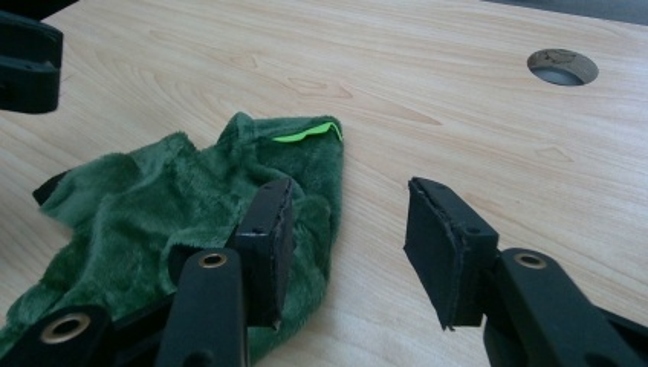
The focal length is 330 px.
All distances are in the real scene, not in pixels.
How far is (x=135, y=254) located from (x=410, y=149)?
17.6 centimetres

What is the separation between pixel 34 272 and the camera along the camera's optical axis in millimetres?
197

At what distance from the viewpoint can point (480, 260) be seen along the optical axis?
0.236ft

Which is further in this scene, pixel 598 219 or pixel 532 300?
pixel 598 219

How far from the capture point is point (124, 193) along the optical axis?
7.55 inches

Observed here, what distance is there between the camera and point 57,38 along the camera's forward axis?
179 millimetres

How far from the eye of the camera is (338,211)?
0.184 m

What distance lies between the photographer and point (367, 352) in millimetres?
154

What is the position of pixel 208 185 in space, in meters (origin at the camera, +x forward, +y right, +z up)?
(0.205, -0.071, -0.002)

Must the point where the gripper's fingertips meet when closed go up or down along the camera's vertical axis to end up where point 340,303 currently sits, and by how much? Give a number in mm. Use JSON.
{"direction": "down", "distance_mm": 55}

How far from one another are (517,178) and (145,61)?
340 mm

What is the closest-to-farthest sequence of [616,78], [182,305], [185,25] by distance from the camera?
[182,305] < [616,78] < [185,25]

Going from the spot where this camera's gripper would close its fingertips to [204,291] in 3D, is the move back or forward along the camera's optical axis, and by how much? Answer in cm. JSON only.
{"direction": "back", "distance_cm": 5.2}

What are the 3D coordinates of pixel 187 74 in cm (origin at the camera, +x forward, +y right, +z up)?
(30.7, -12.6, 10.1)

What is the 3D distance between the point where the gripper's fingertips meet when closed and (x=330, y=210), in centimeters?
6.9

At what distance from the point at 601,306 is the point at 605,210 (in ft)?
0.191

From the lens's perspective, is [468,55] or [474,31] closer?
[468,55]

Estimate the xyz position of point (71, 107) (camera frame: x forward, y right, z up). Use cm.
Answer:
(29.4, -22.5, 6.7)

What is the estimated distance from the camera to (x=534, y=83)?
25.2 cm

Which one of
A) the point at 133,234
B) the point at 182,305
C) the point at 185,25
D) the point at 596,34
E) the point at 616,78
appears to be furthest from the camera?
the point at 185,25

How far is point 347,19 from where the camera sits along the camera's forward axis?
1.102ft

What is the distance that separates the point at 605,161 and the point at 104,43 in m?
0.462

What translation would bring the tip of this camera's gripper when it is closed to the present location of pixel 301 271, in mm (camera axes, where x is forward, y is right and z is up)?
(26, -18, -30)

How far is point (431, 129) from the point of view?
0.234m

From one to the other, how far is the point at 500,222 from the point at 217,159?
0.580 feet

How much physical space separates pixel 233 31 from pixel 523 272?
1.174ft

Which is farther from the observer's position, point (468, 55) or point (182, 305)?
point (468, 55)
